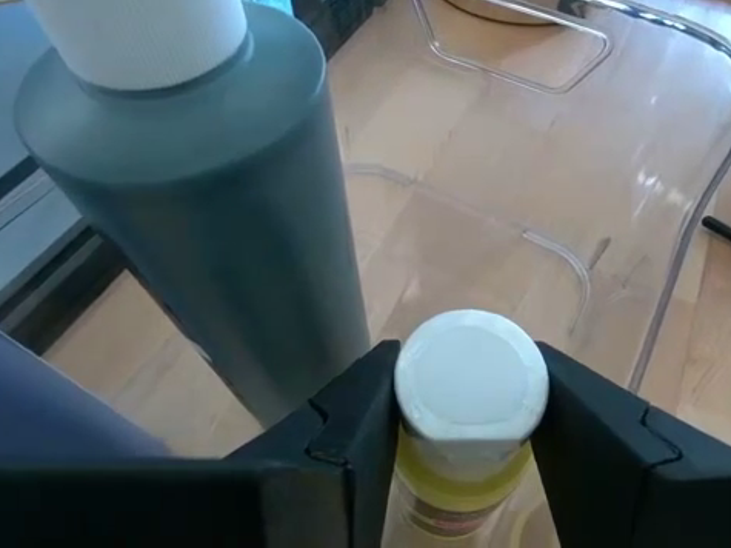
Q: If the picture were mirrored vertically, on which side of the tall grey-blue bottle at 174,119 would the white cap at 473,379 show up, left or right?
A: right
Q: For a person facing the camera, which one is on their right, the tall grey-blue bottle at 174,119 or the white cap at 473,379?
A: the tall grey-blue bottle
